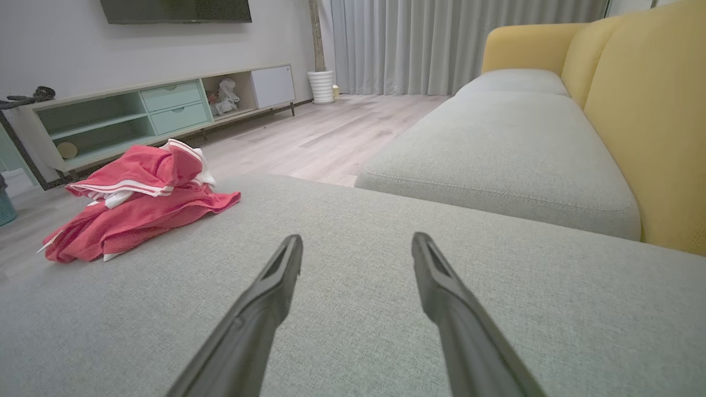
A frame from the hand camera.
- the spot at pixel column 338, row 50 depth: 3.833 m
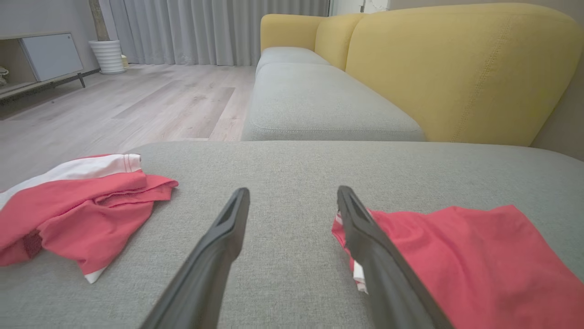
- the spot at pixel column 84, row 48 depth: 2.458 m
